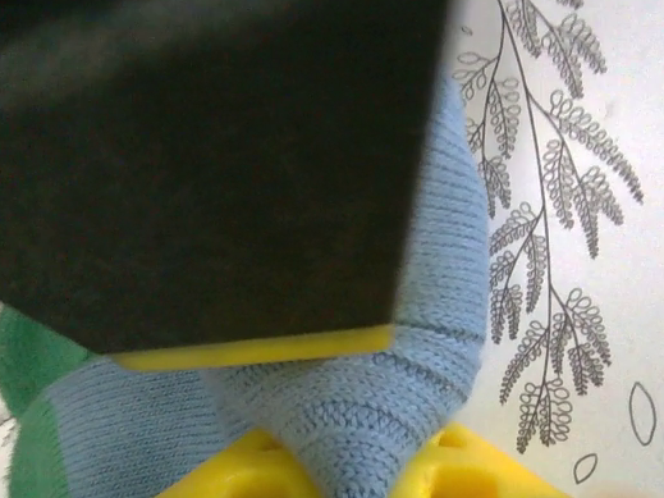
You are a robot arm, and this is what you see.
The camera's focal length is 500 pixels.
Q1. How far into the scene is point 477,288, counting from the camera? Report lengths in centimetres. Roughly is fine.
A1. 8 centimetres.

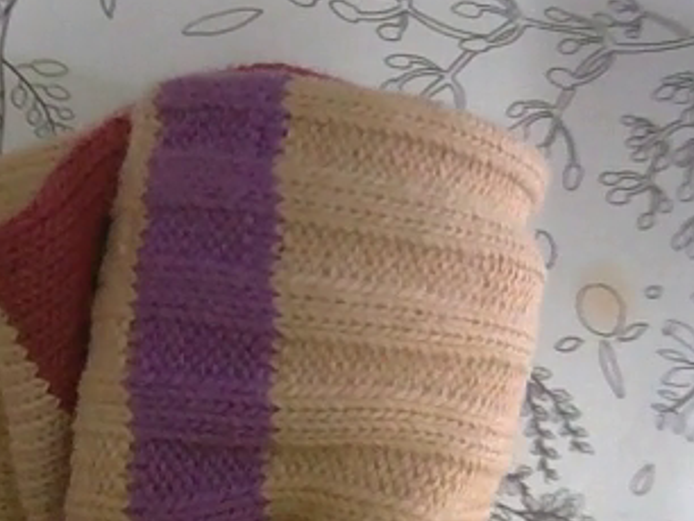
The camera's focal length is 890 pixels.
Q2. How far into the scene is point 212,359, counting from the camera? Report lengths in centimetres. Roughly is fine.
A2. 8 centimetres.

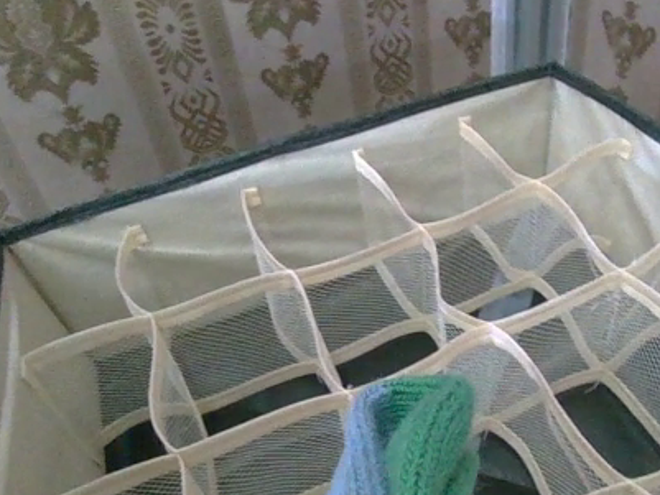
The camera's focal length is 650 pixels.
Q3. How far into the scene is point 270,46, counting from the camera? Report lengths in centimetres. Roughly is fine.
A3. 43 centimetres.

